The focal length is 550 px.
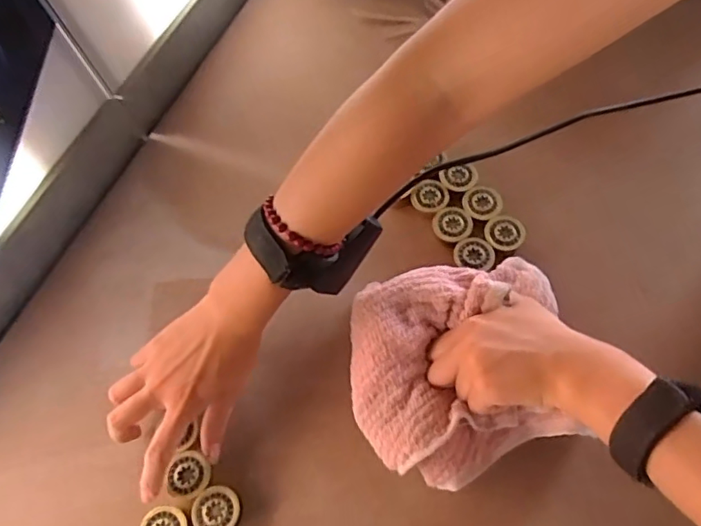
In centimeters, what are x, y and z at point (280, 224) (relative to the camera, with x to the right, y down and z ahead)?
(-4.4, -2.4, 35.0)

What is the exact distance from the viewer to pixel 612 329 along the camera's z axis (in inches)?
18.37

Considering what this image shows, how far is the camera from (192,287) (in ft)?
1.64

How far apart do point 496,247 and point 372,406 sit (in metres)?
0.18

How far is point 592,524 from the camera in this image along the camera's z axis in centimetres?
39.1

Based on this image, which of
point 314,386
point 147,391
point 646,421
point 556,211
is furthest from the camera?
point 556,211

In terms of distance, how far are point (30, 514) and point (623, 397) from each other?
1.405ft

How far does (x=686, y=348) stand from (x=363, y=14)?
1.601ft

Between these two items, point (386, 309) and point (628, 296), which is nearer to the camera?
point (386, 309)

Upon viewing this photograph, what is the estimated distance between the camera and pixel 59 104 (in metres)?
0.50

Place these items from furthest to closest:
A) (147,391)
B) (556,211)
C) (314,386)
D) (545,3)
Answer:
(556,211) → (314,386) → (147,391) → (545,3)

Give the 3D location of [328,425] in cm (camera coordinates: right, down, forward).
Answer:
(-1.7, 12.8, 43.0)

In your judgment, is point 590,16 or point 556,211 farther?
point 556,211

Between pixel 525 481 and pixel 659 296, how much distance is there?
208mm

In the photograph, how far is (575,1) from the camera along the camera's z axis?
235 millimetres

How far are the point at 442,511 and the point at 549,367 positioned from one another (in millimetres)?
138

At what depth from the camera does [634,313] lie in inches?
18.56

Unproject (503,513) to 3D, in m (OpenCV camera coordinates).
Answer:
(0.111, 0.182, 0.392)

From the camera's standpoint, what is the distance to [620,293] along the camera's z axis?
47.7 centimetres

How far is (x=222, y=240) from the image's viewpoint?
1.715 ft

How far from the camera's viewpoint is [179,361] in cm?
39.4

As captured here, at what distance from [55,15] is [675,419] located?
1.749ft
